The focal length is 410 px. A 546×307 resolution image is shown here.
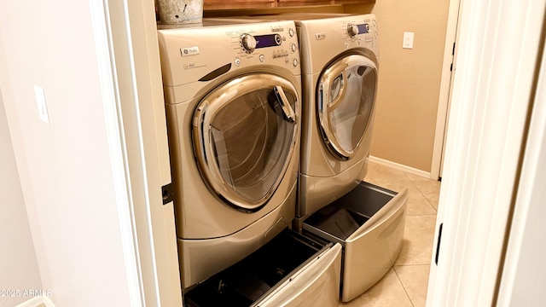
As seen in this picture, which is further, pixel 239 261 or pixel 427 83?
pixel 427 83

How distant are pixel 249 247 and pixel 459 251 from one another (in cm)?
114

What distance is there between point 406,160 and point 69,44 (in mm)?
2796

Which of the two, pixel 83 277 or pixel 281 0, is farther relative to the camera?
pixel 281 0

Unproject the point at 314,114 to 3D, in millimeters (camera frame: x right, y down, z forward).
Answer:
(178, -167, 1755)

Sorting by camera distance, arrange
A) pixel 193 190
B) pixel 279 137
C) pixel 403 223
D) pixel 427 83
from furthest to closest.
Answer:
1. pixel 427 83
2. pixel 403 223
3. pixel 279 137
4. pixel 193 190

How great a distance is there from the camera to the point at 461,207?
57 cm

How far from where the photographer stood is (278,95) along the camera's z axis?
59.6 inches

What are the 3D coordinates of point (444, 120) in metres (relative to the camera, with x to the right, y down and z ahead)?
(1.25, -0.24, 2.97)

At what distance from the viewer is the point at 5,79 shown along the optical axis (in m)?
1.54

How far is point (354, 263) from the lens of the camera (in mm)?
1819

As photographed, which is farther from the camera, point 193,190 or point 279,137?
point 279,137

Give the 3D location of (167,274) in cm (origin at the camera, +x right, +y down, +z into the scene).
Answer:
(-30, 35, 117)

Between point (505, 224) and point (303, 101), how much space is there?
49.7 inches

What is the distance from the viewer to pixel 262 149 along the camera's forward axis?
1.60m

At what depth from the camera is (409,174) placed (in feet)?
10.7

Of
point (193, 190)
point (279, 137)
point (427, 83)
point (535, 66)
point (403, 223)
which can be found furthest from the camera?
point (427, 83)

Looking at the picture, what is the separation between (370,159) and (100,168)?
2784mm

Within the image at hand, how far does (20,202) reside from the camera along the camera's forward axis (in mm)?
1754

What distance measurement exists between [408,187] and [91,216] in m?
2.44

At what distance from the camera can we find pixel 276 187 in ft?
5.50

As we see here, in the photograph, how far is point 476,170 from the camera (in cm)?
54

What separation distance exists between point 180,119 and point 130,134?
28 cm
